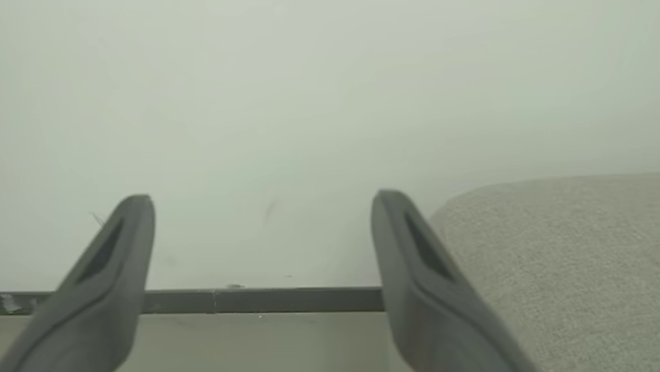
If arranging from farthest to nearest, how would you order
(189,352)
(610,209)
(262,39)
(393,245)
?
(189,352), (262,39), (610,209), (393,245)

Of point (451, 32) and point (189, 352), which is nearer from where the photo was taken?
point (451, 32)

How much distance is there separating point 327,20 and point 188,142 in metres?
0.246

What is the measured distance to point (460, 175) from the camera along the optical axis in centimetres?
79.7

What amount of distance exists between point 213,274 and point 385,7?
465 millimetres

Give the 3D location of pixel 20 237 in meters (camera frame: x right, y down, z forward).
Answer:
(-0.500, 0.080, 0.827)

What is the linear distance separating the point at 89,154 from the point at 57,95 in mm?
94

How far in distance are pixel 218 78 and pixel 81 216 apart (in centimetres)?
31.4

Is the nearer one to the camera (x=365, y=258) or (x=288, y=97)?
(x=288, y=97)

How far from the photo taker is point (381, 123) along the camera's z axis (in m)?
0.762

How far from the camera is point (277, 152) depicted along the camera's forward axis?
2.544ft

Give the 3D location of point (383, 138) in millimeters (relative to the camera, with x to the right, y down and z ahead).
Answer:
(70, -64, 772)

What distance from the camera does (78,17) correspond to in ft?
2.261

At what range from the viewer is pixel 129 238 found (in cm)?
9.3

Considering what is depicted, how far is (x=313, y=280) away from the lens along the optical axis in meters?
0.873

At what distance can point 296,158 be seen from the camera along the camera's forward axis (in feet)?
2.562

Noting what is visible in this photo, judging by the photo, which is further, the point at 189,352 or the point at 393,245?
the point at 189,352

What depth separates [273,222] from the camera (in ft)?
2.706

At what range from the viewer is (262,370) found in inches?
30.76

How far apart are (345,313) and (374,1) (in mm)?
470

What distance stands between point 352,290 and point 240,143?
298mm

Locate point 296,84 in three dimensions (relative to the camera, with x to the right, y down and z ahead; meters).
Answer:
(-0.044, -0.134, 0.735)

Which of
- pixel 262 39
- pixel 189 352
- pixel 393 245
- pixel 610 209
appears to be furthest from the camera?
pixel 189 352
